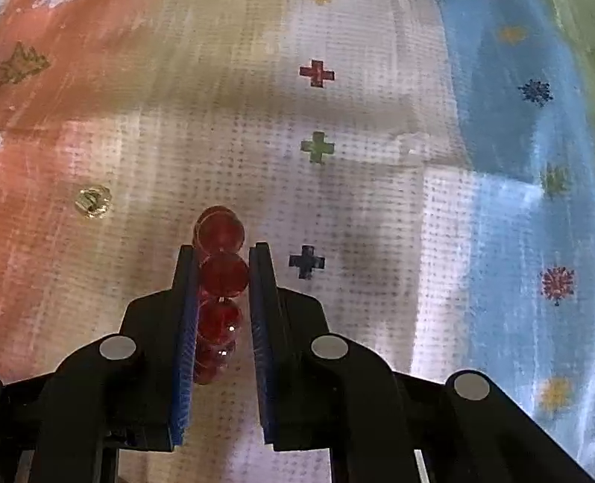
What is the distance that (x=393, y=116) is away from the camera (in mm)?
239

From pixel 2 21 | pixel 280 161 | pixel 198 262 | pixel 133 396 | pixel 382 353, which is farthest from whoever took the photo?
pixel 2 21

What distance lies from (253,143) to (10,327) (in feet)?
0.50

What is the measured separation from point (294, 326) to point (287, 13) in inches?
9.00

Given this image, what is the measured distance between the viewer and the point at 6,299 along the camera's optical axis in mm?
193

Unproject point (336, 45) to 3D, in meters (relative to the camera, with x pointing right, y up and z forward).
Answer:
(0.026, 0.115, 0.254)

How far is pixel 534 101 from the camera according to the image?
25.1 cm

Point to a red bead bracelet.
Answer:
(221, 273)

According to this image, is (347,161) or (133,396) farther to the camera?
(347,161)

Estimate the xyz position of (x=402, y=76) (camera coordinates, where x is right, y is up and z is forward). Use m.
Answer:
(0.064, 0.094, 0.252)

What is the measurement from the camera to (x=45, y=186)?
0.699ft

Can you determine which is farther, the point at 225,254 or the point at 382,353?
the point at 382,353

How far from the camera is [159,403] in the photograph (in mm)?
72

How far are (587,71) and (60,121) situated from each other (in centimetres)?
35.8

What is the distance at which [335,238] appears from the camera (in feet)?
0.71

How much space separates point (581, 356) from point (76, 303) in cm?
25.8

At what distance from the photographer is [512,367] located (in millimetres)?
205

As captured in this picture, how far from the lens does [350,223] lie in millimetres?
216
